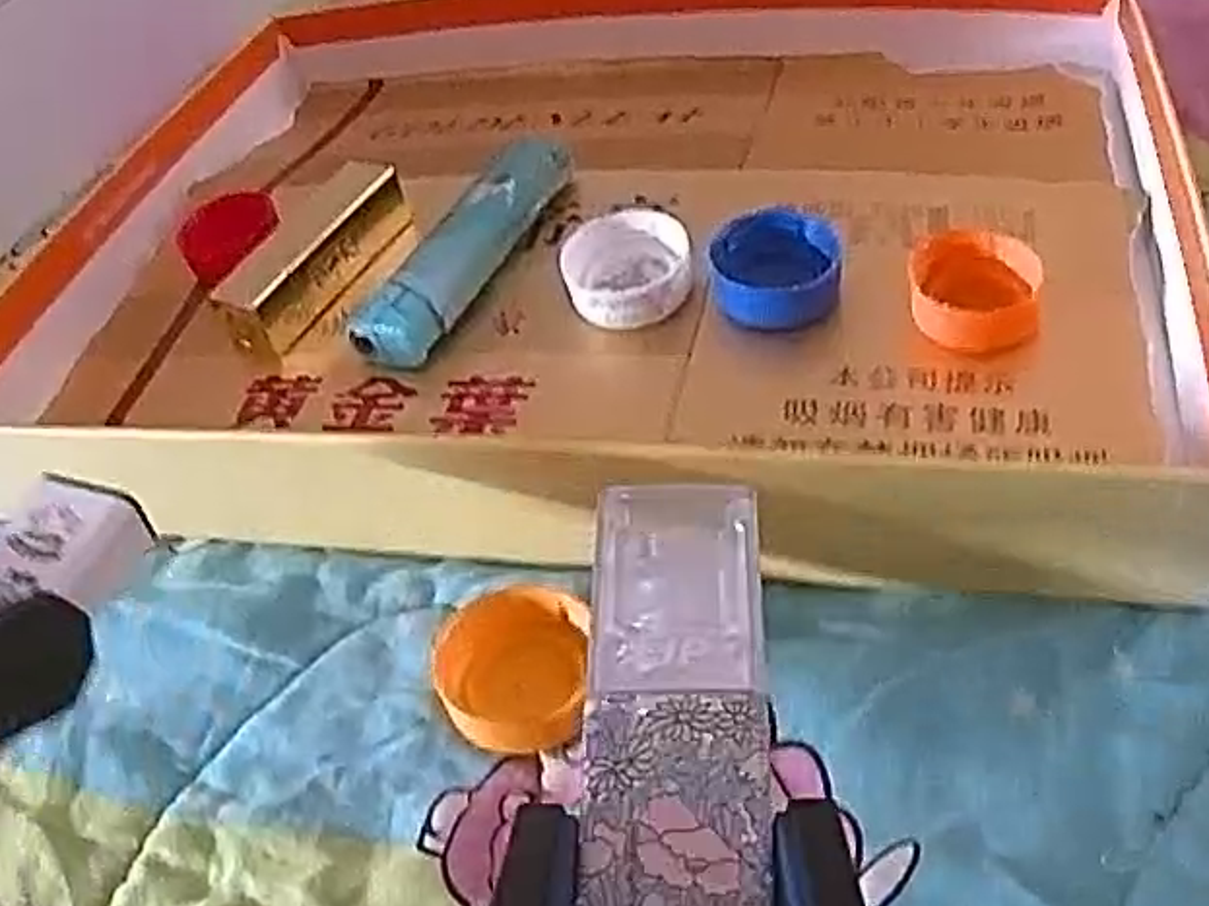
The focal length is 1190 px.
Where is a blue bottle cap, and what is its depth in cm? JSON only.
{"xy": [779, 272], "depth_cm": 27.7}
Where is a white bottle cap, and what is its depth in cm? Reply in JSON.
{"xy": [627, 272], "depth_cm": 28.4}
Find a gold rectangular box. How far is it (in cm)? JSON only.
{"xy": [307, 282], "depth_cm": 29.3}
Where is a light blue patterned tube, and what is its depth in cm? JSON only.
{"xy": [462, 272], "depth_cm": 28.6}
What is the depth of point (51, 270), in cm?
29.9
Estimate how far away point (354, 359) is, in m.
0.285
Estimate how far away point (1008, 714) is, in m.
0.195
